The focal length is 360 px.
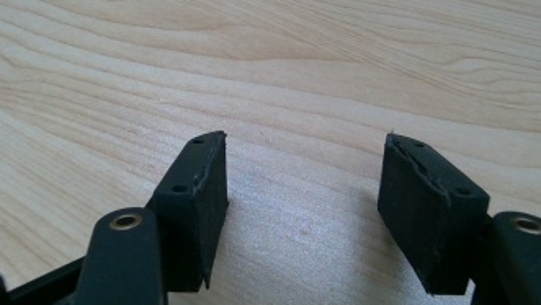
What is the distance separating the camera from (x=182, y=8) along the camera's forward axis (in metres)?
0.166

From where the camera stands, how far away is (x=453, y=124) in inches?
5.06

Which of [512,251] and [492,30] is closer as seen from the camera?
[512,251]

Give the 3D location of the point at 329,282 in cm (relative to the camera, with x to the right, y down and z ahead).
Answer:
(1.6, 3.5, 9.6)

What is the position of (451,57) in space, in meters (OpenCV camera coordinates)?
(0.077, -0.040, 0.149)

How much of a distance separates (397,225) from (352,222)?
1.6 cm

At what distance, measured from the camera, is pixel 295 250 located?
101 mm

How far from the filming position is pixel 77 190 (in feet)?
0.365

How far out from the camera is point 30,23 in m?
0.158

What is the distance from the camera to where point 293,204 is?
0.359 feet

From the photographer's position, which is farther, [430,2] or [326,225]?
[430,2]

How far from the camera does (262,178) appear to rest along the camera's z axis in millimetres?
114

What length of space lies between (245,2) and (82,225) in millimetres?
122

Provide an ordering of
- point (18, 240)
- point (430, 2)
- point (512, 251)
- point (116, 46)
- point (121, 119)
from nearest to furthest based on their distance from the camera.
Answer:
point (512, 251)
point (18, 240)
point (121, 119)
point (116, 46)
point (430, 2)

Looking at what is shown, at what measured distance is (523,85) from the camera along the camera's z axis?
0.141m

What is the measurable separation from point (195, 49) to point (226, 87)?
26mm

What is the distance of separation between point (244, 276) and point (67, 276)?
0.150 ft

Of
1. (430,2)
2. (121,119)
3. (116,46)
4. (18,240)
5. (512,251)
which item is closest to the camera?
(512,251)

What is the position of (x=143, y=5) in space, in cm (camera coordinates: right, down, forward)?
(-6.0, -6.9, 16.7)

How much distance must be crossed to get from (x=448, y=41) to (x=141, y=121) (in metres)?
0.134

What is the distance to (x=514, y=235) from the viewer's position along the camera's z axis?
0.062m

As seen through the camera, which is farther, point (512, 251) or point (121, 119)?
point (121, 119)
